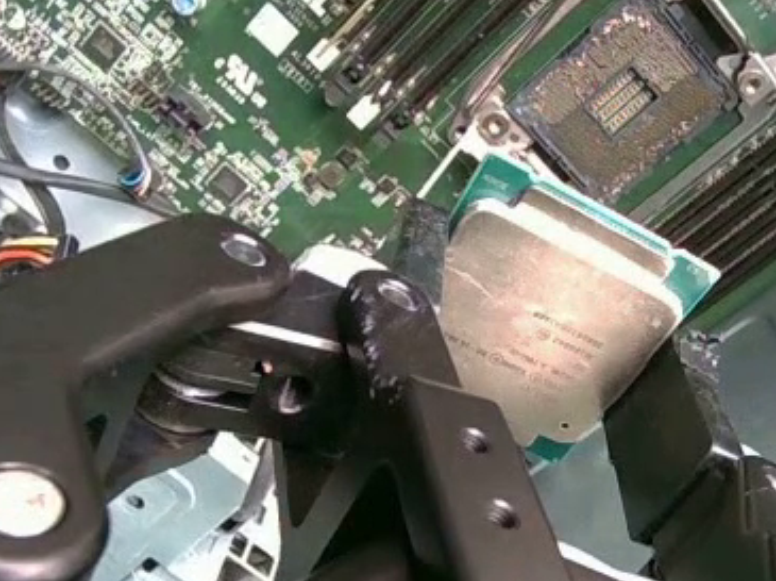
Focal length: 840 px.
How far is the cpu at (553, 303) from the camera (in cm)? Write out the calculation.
Actual size ≈ 4.3 cm
Edges: (450, 216), (637, 374)
Apparent size = sqrt((637 - 450)^2 + (374 - 216)^2) = 245 px
Distance = focal length * actual size / apparent size = 840 * 4.3 / 245 = 14.7 cm
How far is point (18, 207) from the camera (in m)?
0.280
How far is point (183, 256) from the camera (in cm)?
10.0
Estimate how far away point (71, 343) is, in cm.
8.0
